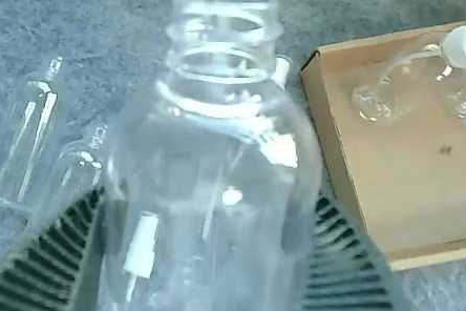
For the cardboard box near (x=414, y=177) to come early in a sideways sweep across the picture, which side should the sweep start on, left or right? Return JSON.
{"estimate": "right"}
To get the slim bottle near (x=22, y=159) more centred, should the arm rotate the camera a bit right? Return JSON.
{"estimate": "no"}
